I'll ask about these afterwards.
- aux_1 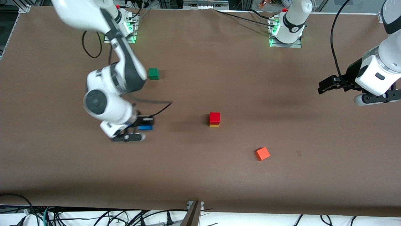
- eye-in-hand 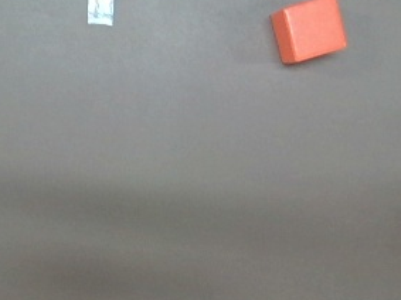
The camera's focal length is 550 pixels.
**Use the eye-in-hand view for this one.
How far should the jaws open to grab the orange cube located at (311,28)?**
~0.062 m

